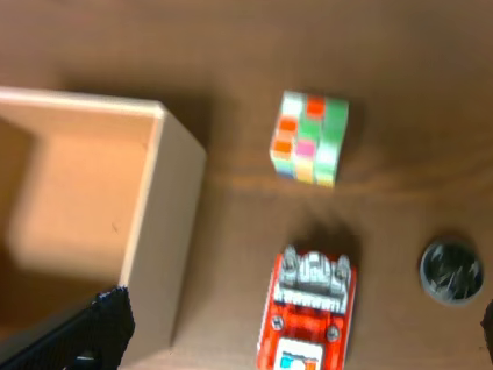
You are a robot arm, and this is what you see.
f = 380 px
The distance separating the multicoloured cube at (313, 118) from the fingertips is 24 cm.
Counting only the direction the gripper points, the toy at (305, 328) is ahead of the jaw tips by 13 cm.
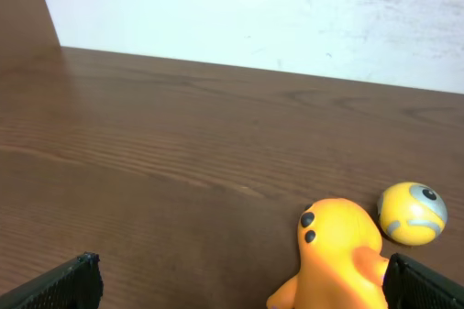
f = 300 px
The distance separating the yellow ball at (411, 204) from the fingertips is 22 cm.
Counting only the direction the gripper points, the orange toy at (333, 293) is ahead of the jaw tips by 6 cm.
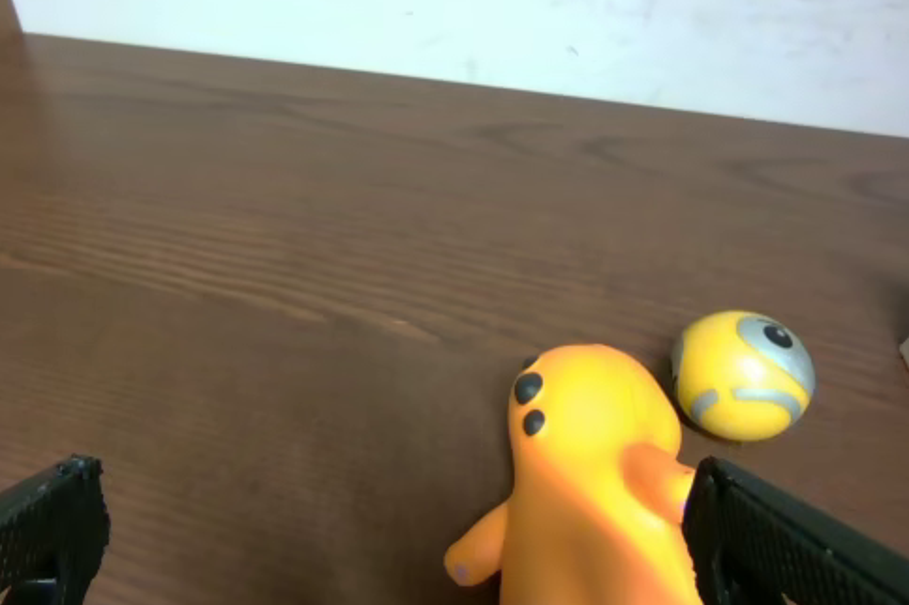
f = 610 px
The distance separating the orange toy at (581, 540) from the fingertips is 12 cm.
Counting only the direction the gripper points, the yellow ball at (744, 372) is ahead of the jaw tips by 14 cm.
